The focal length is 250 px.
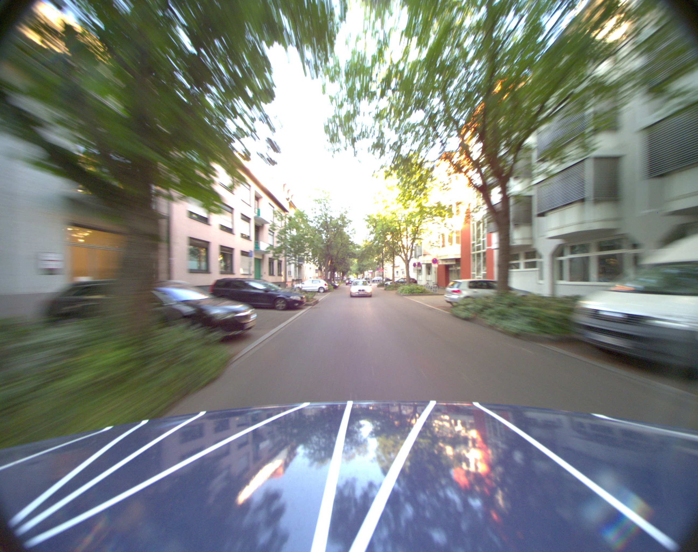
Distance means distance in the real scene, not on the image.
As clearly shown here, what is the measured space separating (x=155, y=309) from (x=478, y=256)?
26.7 m

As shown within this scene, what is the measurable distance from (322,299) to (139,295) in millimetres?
16043

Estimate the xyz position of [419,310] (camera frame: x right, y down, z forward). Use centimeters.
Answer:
(365, 165, 1285)

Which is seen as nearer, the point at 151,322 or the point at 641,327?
the point at 151,322

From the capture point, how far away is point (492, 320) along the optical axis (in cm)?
771

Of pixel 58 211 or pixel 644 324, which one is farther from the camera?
pixel 58 211

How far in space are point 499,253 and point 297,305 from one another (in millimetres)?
8730

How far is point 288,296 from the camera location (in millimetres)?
11896

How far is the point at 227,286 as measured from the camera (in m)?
12.3

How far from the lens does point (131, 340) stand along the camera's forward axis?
3.12 metres

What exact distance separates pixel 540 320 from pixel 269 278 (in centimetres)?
2429

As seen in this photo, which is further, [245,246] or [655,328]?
[245,246]

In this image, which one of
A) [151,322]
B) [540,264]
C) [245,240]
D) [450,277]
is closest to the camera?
[151,322]

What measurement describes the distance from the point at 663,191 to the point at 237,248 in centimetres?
2230

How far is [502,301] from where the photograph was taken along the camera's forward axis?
850 cm

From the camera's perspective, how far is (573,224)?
10776mm

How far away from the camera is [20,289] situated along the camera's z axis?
6.63m

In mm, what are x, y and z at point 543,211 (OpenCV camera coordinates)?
(9708, -3355, 12314)

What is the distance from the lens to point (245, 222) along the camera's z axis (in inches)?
821

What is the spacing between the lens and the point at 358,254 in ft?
137

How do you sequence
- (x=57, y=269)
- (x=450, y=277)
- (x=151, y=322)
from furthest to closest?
1. (x=450, y=277)
2. (x=57, y=269)
3. (x=151, y=322)

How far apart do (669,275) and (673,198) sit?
5112mm

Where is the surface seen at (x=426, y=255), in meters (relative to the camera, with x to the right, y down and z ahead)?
(10.37, -3.09, 33.34)
